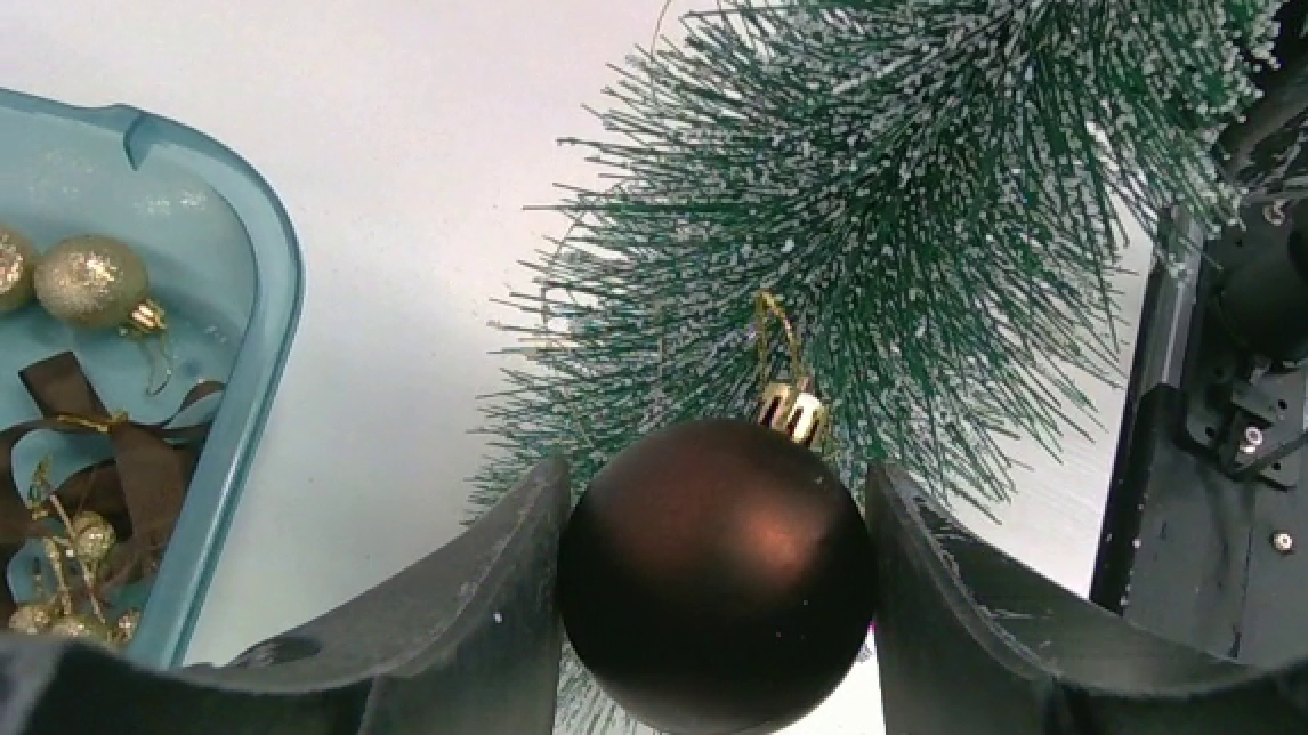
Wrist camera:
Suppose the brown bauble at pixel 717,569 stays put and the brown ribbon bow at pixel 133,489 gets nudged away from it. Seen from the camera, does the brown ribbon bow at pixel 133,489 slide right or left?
left
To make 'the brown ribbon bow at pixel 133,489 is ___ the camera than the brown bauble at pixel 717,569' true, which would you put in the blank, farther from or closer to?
farther from
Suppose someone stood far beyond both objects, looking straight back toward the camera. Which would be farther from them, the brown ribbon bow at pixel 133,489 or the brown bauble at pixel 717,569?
the brown bauble
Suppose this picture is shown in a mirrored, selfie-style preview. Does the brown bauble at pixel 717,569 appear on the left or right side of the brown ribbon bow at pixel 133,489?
left
